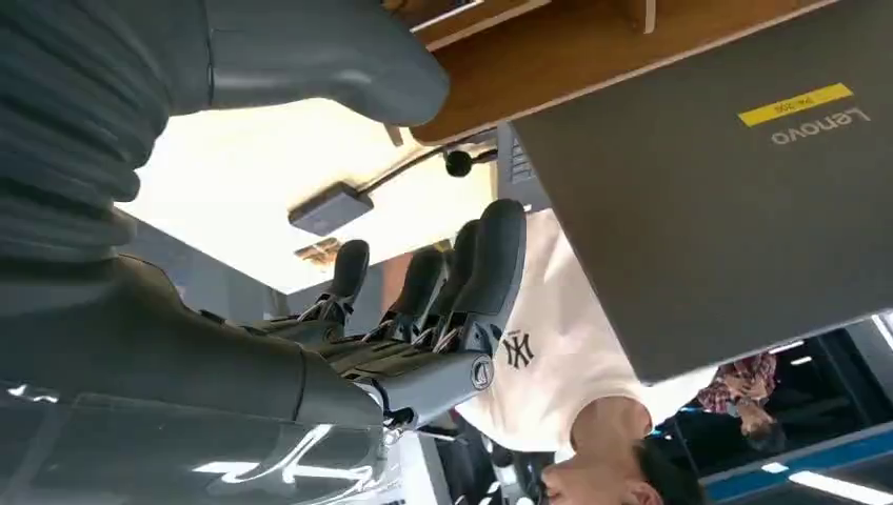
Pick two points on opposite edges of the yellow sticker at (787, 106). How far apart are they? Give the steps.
Actual size ≈ 7.6 cm
Endpoints: (742, 120), (848, 88)
Apparent size = √((848 - 742)² + (120 - 88)²) = 111 px
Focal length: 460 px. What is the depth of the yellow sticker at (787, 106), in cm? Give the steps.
Distance from the camera = focal length · actual size / apparent size = 460 · 7.6 / 111 = 31.5 cm
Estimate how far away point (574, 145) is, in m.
0.33
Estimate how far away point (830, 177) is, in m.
0.28
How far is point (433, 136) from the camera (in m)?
0.17
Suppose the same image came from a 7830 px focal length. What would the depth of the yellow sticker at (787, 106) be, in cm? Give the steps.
Distance from the camera = focal length · actual size / apparent size = 7830 · 7.6 / 111 = 536.1 cm
